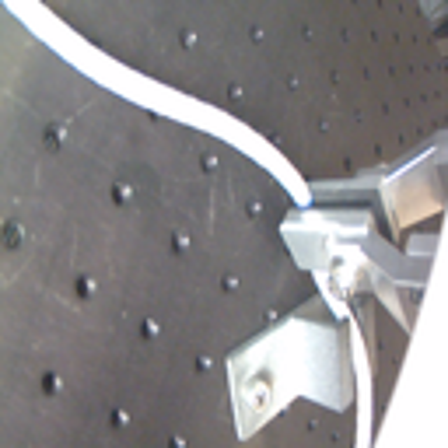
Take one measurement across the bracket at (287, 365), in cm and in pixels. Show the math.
Physical size ≈ 4.8 cm
Opposite edges: (228, 383), (349, 347)
Size in the image = √((349 - 228)² + (383 - 347)²) = 126 px
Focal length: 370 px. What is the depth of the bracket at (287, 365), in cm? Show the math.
Depth = focal length · physical size / size in the image = 370 · 4.8 / 126 = 14.1 cm
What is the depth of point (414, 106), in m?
0.238
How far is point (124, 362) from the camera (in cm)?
11.3
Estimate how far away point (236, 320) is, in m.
0.140
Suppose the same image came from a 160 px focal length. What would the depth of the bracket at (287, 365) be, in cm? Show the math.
Depth = focal length · physical size / size in the image = 160 · 4.8 / 126 = 6.1 cm
